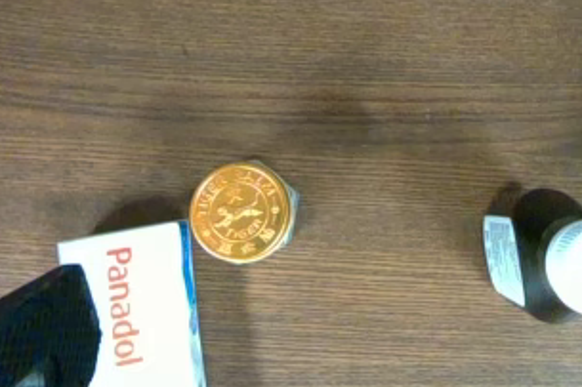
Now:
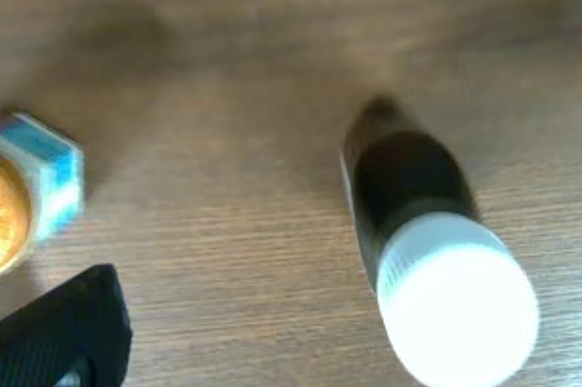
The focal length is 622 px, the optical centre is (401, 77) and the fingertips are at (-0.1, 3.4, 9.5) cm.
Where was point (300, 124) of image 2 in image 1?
[453, 197]
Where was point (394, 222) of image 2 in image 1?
[549, 232]
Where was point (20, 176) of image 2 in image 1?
[286, 192]
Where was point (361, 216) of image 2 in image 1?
[519, 243]
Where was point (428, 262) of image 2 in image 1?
out of view
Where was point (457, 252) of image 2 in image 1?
out of view
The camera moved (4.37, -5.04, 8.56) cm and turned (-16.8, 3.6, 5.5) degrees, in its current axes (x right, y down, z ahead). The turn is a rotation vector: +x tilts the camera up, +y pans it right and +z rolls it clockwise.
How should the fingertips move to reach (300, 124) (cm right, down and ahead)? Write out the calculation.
Match in image 1: (453, 197)
Lens distortion: small
With the camera's turn undone = (453, 197) rotated by (16.8, -3.6, -5.5) degrees = (416, 9)
Shift in x = 416 − 300 = 116 px
Pixels from centre = 416 − 401 = 15 px
Depth = (focal length × move right − pixels from centre × move ahead) ÷ shift = (622 × 4.37 − 15 × 8.56) ÷ 116 = (2718.14 − 128.4) ÷ 116 = 2589.74 ÷ 116 = 22.3 cm
Right of the camera = (x − centre x) × depth ÷ focal length = (300 − 401) × 22.3 ÷ 622 = -3.6 cm
Down from the camera = (y − centre y) × depth ÷ focal length = (124 − 77) × 22.3 ÷ 622 = 1.7 cm
From the fingertips = (right, down, depth) − fingertips = (-3.6, 1.7, 22.3) − (-0.1, 3.4, 9.5) = (-3.5, -1.7, 12.8) cm
If I closed now, would that point be between the fingertips? no
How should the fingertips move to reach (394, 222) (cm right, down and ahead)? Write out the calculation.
Match in image 1: (549, 232)
Lens distortion: small
With the camera's turn undone = (549, 232) rotated by (16.8, -3.6, -5.5) degrees = (510, 34)
Shift in y = 34 − 222 = -188 px
Pixels from centre = 34 − 77 = -43 px
Depth = (focal length × move down − pixels from centre × move ahead) ÷ shift = (622 × (-5.04) − (-43) × 8.56) ÷ (-188) = (-3134.88 − (-368.08)) ÷ (-188) = -2766.8 ÷ (-188) = 14.7 cm
Right of the camera = (x − centre x) × depth ÷ focal length = (394 − 401) × 14.7 ÷ 622 = -0.2 cm
Down from the camera = (y − centre y) × depth ÷ focal length = (222 − 77) × 14.7 ÷ 622 = 3.4 cm
From the fingertips = (right, down, depth) − fingertips = (-0.2, 3.4, 14.7) − (-0.1, 3.4, 9.5) = (-0.1, 0.0, 5.2) cm
If I closed now, would that point be between the fingertips? no
